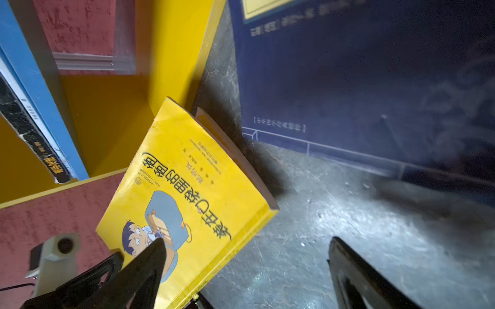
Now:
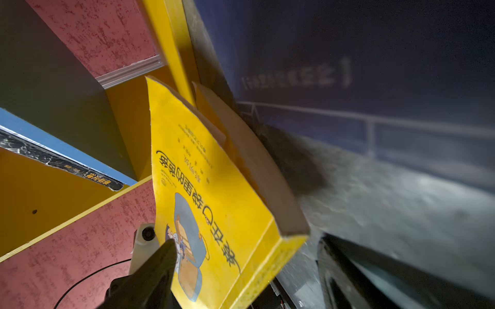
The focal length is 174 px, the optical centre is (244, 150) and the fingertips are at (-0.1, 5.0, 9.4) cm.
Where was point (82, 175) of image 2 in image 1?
[42, 157]
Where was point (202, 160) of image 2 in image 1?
[210, 168]
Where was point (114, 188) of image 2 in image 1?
[60, 180]
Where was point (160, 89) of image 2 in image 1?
[178, 110]
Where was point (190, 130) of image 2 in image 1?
[203, 146]
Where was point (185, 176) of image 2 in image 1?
[181, 177]
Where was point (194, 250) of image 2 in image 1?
[173, 236]
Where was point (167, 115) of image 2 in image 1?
[176, 129]
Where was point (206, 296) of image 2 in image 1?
[179, 273]
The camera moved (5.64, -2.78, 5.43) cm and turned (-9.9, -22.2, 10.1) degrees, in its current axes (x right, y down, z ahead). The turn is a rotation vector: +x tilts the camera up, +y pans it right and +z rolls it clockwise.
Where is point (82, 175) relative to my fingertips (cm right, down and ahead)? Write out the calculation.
Match in image 1: (42, 157)
Lens distortion: small
Without the rotation = (42, 157) rotated by (9.9, 22.2, -10.1) degrees = (156, 150)
Disparity in x = 156 - 82 = 74 px
Pixels from centre = 156 - 244 = -88 px
Depth = (focal length * move right - pixels from centre * move ahead) / disparity = (174 * 5.64 - (-88) * 5.43) / 74 = (981.36 - (-477.84)) / 74 = 1459.2 / 74 = 19.7 cm
Right of the camera = (x - centre x) * depth / focal length = (82 - 244) * 19.7 / 174 = -18.3 cm
Down from the camera = (y - centre y) * depth / focal length = (175 - 150) * 19.7 / 174 = 2.8 cm
From the fingertips = (right, down, depth) - fingertips = (-18.3, 2.8, 19.7) - (-0.1, 5.0, 9.4) = (-18.2, -2.2, 10.3) cm
Between the fingers? no
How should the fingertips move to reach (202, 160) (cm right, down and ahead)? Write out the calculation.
Match in image 1: (210, 168)
Lens distortion: small
Without the rotation = (210, 168) rotated by (9.9, 22.2, -10.1) degrees = (279, 137)
Disparity in x = 279 - 202 = 77 px
Pixels from centre = 279 - 244 = 35 px
Depth = (focal length * move right - pixels from centre * move ahead) / disparity = (174 * 5.64 - 35 * 5.43) / 77 = (981.36 - 190.05) / 77 = 791.31 / 77 = 10.3 cm
Right of the camera = (x - centre x) * depth / focal length = (202 - 244) * 10.3 / 174 = -2.5 cm
Down from the camera = (y - centre y) * depth / focal length = (160 - 150) * 10.3 / 174 = 0.6 cm
From the fingertips = (right, down, depth) - fingertips = (-2.5, 0.6, 10.3) - (-0.1, 5.0, 9.4) = (-2.4, -4.4, 0.9) cm
Between the fingers? no
